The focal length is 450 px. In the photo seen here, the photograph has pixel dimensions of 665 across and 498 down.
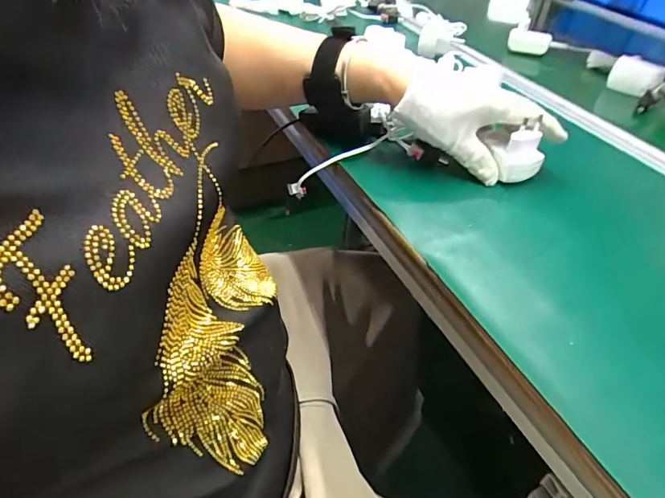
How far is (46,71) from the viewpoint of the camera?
160 mm

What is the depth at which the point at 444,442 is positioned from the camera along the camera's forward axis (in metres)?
1.045

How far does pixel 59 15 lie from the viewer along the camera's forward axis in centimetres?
17.1

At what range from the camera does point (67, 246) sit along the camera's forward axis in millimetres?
149

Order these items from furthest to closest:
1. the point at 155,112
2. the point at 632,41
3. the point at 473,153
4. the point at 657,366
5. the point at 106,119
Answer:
the point at 632,41
the point at 473,153
the point at 657,366
the point at 155,112
the point at 106,119

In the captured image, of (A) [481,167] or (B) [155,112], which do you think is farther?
(A) [481,167]

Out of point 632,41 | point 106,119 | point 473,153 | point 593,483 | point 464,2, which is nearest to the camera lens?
point 106,119

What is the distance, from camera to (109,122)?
18.5 cm

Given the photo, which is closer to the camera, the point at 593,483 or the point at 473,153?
the point at 593,483

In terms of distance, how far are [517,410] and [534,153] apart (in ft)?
0.758

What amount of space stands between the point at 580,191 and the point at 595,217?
0.180 ft

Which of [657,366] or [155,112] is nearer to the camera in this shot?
[155,112]

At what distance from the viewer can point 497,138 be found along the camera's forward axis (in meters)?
0.408

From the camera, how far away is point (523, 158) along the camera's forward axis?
40.7 cm

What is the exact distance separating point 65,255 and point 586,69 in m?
0.778

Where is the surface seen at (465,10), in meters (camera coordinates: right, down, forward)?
(0.321, -0.573, 1.090)

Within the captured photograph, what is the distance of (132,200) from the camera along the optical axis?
17.8 centimetres

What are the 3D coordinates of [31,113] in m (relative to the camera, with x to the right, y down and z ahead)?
(-0.101, -0.046, 0.153)

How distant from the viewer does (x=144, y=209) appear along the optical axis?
17.9 cm

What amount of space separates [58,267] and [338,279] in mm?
459

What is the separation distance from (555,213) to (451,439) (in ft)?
2.098

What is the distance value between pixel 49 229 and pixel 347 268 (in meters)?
0.481

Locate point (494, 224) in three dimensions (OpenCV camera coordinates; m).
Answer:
(0.262, -0.040, 0.735)
